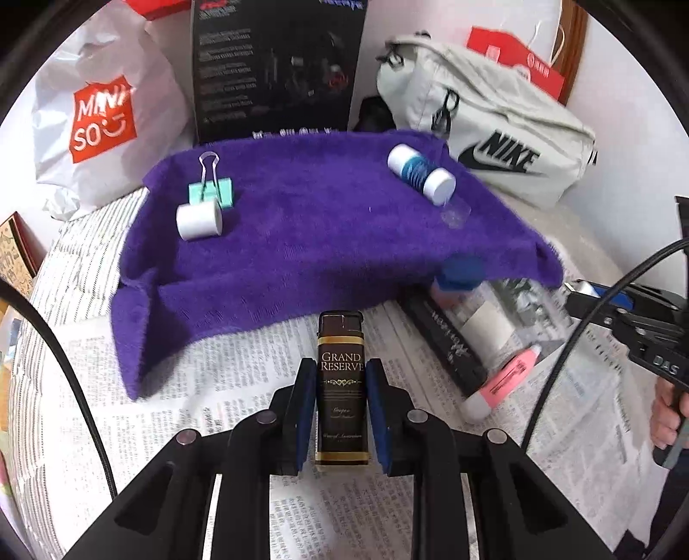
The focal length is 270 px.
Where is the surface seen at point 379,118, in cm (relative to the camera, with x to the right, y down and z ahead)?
(6.4, -29.8, 35.7)

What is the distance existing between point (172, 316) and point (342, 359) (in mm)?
95

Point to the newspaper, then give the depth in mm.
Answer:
[241,388], 132 mm

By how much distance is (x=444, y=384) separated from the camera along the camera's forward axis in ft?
0.475

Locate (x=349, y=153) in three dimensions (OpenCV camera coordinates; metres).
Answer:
(0.010, -0.172, 0.276)

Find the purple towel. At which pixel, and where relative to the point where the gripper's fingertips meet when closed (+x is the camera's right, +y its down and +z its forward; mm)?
[301, 241], offset (-29, -79, 65)

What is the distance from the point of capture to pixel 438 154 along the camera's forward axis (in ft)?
0.918

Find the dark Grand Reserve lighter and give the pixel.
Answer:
(341, 388)

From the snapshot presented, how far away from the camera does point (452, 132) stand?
10.73 inches

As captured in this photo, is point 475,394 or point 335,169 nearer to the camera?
point 475,394

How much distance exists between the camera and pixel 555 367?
0.516ft

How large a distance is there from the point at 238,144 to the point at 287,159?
0.060 m

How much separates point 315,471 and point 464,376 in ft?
0.323

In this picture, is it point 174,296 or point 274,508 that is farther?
point 174,296

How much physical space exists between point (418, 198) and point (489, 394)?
20.4 cm

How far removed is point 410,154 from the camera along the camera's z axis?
24.9 cm

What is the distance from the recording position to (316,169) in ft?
0.869

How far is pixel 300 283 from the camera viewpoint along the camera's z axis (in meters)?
0.139

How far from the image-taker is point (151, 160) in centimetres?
21.7
